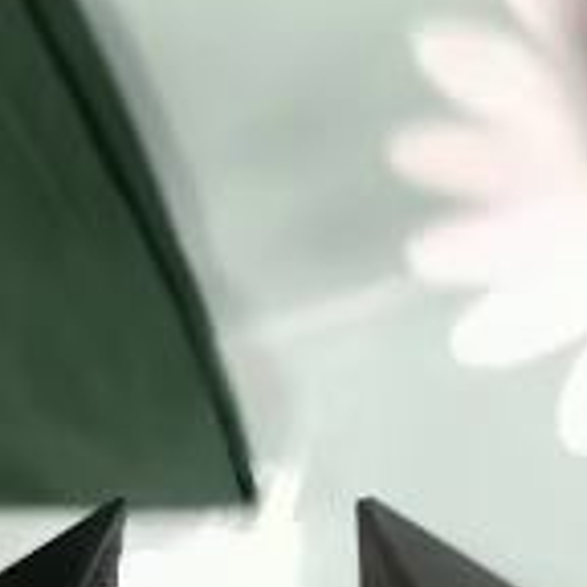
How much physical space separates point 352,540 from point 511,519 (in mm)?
42

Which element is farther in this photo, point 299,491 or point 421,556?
point 299,491

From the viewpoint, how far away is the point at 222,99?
20.0cm

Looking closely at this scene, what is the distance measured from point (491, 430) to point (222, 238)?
75mm

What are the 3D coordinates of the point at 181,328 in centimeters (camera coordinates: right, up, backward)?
(-2.8, -0.9, -23.0)

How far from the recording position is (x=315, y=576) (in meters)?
0.250

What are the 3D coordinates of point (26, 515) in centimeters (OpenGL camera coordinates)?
(-8.3, -6.9, -28.2)

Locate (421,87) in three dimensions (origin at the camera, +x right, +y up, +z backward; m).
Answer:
(0.024, 0.039, -0.184)

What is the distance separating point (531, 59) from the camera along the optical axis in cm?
17.4

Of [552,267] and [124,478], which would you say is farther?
[124,478]

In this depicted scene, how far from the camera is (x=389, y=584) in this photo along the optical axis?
168 mm

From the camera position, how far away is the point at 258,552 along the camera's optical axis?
25.4cm

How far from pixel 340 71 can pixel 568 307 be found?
0.066 m

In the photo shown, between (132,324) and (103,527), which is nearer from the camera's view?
(103,527)

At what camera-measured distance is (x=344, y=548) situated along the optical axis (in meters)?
0.242

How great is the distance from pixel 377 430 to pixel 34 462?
0.109 meters

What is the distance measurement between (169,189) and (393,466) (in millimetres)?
85

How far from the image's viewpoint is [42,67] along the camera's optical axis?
0.212 metres

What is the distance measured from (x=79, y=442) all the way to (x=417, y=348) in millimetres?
106

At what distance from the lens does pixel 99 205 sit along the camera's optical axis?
0.222 m

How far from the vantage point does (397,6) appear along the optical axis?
17.9cm
